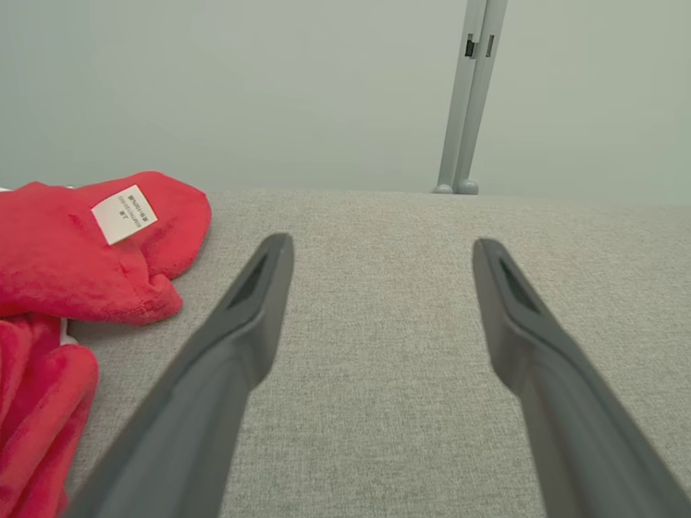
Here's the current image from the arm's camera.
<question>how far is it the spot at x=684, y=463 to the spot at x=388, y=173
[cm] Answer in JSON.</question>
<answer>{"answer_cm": 61.1}</answer>
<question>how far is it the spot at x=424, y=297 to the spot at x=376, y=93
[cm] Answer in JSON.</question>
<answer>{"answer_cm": 47.8}</answer>
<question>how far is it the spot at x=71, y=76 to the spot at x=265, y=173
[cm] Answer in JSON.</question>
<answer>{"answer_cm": 30.9}</answer>
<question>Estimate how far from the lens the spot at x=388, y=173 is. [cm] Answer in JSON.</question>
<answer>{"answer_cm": 76.6}</answer>
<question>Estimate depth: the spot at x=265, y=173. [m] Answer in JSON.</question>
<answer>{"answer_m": 0.747}</answer>
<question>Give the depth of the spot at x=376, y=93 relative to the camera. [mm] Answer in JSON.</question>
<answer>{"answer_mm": 690}</answer>
